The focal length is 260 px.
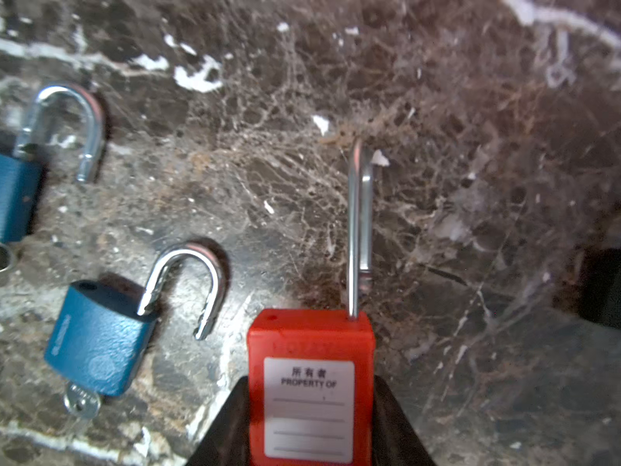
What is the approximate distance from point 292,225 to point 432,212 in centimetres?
6.0

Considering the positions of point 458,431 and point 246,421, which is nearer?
point 246,421

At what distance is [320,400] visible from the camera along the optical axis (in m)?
0.076

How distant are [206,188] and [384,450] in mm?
109

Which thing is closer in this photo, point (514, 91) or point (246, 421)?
point (246, 421)

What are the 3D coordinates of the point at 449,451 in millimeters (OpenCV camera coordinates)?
(61, 90, 112)

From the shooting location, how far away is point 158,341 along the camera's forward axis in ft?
0.390

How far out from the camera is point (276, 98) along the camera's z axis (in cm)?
11.3

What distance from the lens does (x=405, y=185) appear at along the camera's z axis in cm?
11.1

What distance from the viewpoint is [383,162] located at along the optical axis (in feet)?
0.365

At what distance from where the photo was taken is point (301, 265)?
0.375 feet

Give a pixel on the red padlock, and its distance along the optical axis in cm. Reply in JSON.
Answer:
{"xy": [309, 387], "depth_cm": 7.6}

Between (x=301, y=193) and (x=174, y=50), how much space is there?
81 mm

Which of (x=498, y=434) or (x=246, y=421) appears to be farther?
(x=498, y=434)

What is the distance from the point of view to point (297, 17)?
0.112 meters

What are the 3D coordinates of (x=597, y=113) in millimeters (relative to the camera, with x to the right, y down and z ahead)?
(114, -44, 106)

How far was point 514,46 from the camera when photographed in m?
0.108
